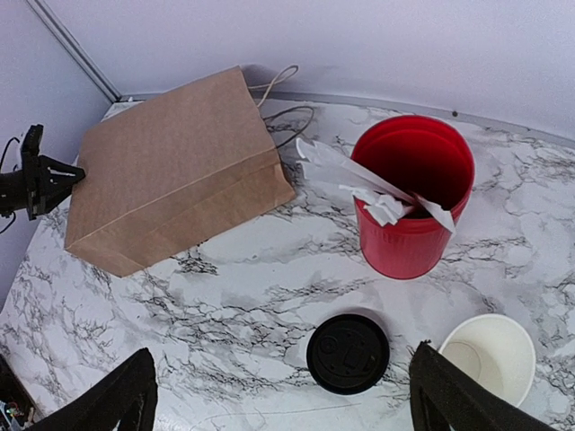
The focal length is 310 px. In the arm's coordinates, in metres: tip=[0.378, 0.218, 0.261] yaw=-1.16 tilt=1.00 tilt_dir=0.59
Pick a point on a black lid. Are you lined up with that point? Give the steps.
Black lid: pixel (348, 347)
Where the gripper would land if it went straight down: (343, 370)
Gap right in the picture ≈ 0.007 m
Gap up in the picture ≈ 0.023 m
Picture right, in the arm's axes = (cos(yaw), sin(yaw)) = (cos(-1.16), sin(-1.16)) = (0.399, -0.917)
Picture up, in the arm's axes = (-sin(yaw), cos(yaw)) = (0.917, 0.399)
Move = gap right × picture right + gap up × picture up = 0.007 × (0.399, -0.917) + 0.023 × (0.917, 0.399) = (0.024, 0.003) m
Target = tip + move = (0.378, 0.218) + (0.024, 0.003) = (0.402, 0.221) m
Distance to move = √(0.024² + 0.003²) = 0.024 m
Lined up (within 0.02 m)? 0.024 ≥ 0.02, so no
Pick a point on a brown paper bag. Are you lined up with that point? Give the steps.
Brown paper bag: pixel (184, 166)
Where the gripper would land if it went straight down: (343, 370)
Gap right in the picture ≈ -0.154 m
Gap up in the picture ≈ 0.221 m
Picture right, in the arm's axes = (cos(yaw), sin(yaw)) = (cos(-1.16), sin(-1.16)) = (0.399, -0.917)
Picture up, in the arm's axes = (-sin(yaw), cos(yaw)) = (0.917, 0.399)
Move = gap right × picture right + gap up × picture up = -0.154 × (0.399, -0.917) + 0.221 × (0.917, 0.399) = (0.141, 0.229) m
Target = tip + move = (0.378, 0.218) + (0.141, 0.229) = (0.519, 0.447) m
Distance to move = √(0.141² + 0.229²) = 0.269 m
Lined up (within 0.02 m)? 0.269 ≥ 0.02, so no
